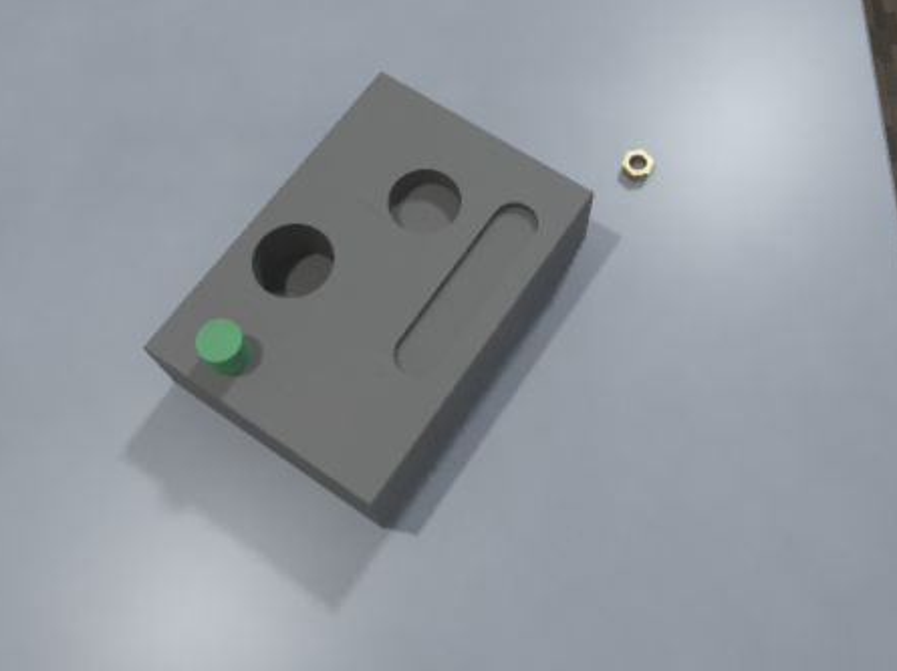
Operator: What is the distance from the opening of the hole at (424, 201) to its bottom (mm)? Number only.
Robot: 9
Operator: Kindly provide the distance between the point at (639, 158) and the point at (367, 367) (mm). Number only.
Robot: 130
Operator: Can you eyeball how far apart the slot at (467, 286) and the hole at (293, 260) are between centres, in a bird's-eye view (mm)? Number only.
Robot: 55
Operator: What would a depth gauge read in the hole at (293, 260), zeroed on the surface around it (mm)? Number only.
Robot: 21
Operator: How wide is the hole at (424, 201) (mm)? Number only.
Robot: 23
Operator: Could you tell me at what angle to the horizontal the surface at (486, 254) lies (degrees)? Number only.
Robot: 0
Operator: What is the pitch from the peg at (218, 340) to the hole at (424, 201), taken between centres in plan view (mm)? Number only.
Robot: 76
